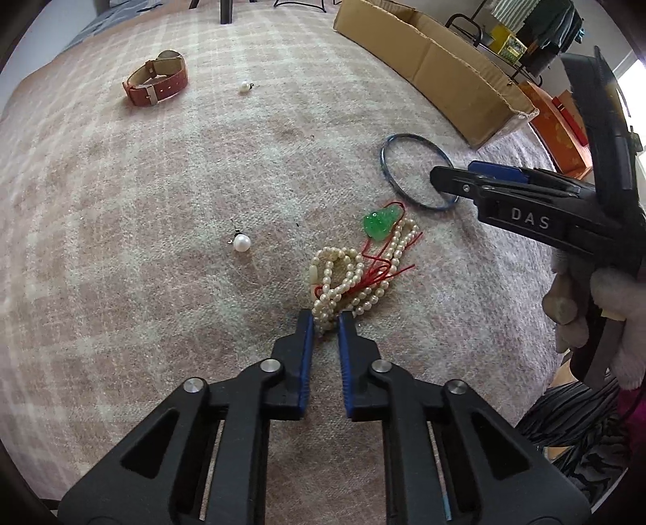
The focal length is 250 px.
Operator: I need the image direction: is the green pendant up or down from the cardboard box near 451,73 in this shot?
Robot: down
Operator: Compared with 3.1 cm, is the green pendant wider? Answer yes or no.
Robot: no
